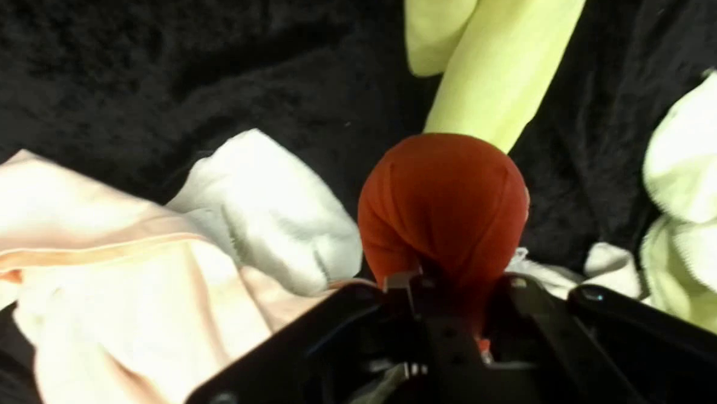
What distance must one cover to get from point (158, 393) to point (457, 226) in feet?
0.70

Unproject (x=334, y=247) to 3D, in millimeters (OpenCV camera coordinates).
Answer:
(-17, 33, 320)

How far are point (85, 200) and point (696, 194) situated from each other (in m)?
0.41

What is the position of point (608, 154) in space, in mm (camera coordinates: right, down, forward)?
(189, -36, 331)

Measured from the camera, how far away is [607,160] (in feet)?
1.09

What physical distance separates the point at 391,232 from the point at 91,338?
21.7 cm

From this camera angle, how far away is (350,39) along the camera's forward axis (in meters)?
0.30

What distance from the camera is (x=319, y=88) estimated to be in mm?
311

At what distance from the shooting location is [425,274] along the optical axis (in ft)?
0.45

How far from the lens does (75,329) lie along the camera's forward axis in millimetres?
269

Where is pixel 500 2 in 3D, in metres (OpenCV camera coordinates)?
(0.077, -0.108, 0.240)

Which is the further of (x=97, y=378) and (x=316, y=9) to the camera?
(x=316, y=9)

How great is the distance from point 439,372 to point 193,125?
0.28 m

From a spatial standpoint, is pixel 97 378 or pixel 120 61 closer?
pixel 97 378

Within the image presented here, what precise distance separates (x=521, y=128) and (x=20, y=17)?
0.33 m

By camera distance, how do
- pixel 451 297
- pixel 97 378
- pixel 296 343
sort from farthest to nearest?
pixel 97 378 → pixel 451 297 → pixel 296 343

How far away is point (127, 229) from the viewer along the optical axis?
11.36 inches

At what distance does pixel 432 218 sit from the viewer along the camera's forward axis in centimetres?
14.1

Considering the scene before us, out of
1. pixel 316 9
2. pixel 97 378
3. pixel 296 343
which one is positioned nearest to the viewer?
pixel 296 343

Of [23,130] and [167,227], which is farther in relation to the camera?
[23,130]

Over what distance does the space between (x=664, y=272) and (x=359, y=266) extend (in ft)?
0.75

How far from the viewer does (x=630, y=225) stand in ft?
1.15

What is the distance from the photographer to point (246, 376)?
90 millimetres
